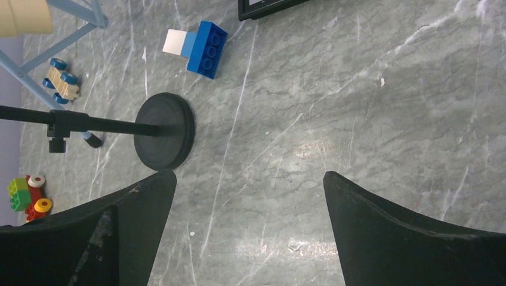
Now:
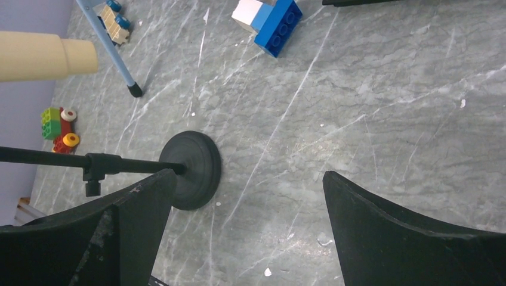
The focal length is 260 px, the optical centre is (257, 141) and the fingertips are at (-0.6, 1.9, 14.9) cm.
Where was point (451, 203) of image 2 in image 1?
[396, 178]
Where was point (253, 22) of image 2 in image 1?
[182, 51]
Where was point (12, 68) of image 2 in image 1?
out of view
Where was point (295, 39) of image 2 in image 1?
[226, 58]
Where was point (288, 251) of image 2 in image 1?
[265, 264]
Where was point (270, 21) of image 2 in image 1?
[197, 46]
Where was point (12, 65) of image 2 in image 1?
out of view
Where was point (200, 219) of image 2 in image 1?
[179, 253]
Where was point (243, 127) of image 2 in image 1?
[198, 152]
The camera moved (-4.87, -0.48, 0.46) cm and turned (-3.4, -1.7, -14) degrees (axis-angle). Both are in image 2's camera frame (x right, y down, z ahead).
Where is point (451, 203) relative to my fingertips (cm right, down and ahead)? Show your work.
Match in image 1: (396, 178)
Lens distortion: small
Without the rotation = (396, 178) rotated by (3.4, 1.7, 14) degrees = (393, 197)
Disparity in x = 393 - 451 = -58 px
Pixels from centre = 393 - 257 = 136 px
Depth = (focal length * move right - pixels from centre * move ahead) / disparity = (260 * (-4.87) - 136 * 0.46) / (-58) = (-1266.2 - 62.56) / (-58) = -1328.76 / (-58) = 22.9 cm
Right of the camera ~ 17.3 cm
Down from the camera ~ 5.5 cm
Offset = (right, down, depth) - fingertips = (17.3, 5.5, 22.9) - (-0.6, 1.9, 14.9) = (17.9, 3.6, 8.0) cm
If I closed now, would that point be between the fingertips? no
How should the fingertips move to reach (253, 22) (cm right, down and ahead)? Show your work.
Match in image 1: (182, 51)
Lens distortion: small
Without the rotation = (182, 51) rotated by (3.4, 1.7, 14) degrees = (215, 19)
Disparity in x = 215 - 253 = -38 px
Pixels from centre = 215 - 257 = -42 px
Depth = (focal length * move right - pixels from centre * move ahead) / disparity = (260 * (-4.87) - (-42) * 0.46) / (-38) = (-1266.2 - (-19.32)) / (-38) = -1246.88 / (-38) = 32.8 cm
Right of the camera ~ -0.6 cm
Down from the camera ~ -15.2 cm
Offset = (right, down, depth) - fingertips = (-0.6, -15.2, 32.8) - (-0.6, 1.9, 14.9) = (0.0, -17.1, 17.9) cm
If I closed now, would that point be between the fingertips? no
